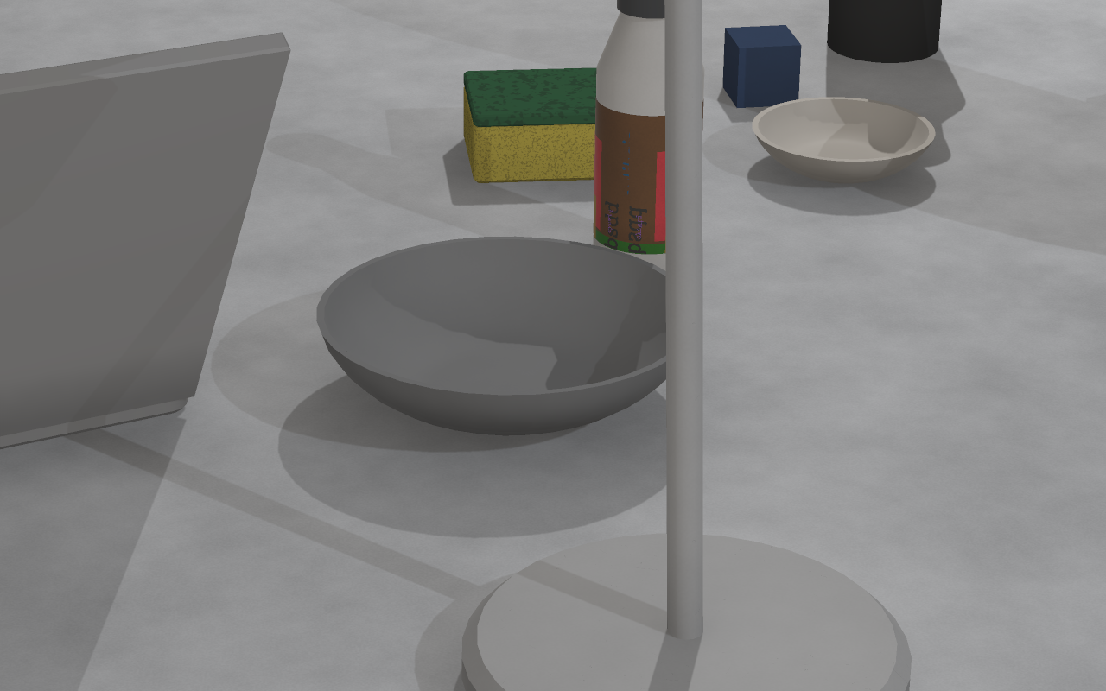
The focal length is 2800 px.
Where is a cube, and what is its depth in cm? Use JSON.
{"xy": [761, 66], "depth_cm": 141.2}
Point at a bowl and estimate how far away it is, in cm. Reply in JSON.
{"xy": [500, 332], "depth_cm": 115.5}
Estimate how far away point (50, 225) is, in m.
0.961
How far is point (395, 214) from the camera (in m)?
1.286
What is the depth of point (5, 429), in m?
1.061
